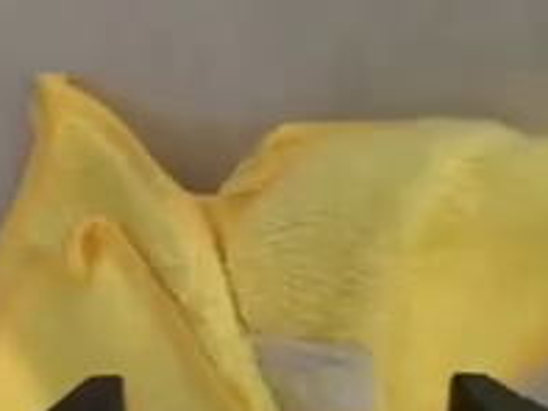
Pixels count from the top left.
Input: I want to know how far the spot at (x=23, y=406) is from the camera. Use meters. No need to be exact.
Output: 0.23 m
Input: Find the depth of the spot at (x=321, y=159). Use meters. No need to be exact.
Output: 0.19 m
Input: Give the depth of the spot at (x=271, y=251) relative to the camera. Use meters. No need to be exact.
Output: 0.19 m
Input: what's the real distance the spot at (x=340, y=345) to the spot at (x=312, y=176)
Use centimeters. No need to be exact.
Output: 4 cm
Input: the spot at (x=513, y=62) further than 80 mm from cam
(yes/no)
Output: Yes
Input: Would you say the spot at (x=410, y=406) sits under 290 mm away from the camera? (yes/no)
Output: Yes
